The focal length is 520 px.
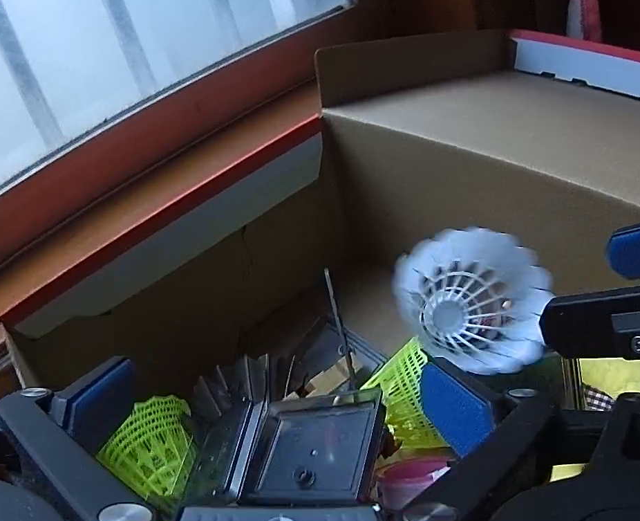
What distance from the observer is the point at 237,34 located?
0.55 m

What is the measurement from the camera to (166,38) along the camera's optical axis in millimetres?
499

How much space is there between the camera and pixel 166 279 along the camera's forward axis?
29.8cm

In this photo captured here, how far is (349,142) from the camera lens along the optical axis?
1.075 ft

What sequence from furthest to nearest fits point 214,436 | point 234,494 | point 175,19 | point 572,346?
point 175,19, point 214,436, point 234,494, point 572,346

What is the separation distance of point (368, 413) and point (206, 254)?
0.15 metres

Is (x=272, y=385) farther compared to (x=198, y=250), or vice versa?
(x=198, y=250)

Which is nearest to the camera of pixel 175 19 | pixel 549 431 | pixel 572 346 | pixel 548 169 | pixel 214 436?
pixel 549 431

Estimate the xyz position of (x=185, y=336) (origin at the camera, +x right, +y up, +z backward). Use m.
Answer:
(-0.085, -0.049, -0.319)

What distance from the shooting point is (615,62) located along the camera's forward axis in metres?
0.37

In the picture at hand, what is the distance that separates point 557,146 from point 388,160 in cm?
10.4

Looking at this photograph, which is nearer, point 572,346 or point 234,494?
point 572,346

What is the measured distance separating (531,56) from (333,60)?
0.726ft

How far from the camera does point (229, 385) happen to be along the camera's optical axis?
27.8 cm

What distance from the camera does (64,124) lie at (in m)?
0.46

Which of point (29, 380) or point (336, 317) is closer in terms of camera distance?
point (29, 380)

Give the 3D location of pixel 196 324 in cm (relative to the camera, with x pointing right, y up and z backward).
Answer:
(-7.8, -4.1, -32.1)

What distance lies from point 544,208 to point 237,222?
0.589 feet

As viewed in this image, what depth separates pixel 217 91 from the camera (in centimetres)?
40.2

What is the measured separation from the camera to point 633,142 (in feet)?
0.84

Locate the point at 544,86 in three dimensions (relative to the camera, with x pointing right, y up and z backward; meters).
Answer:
(0.191, 0.143, -0.388)

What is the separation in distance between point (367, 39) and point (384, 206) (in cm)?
23.3

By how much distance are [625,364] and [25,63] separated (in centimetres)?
52.9
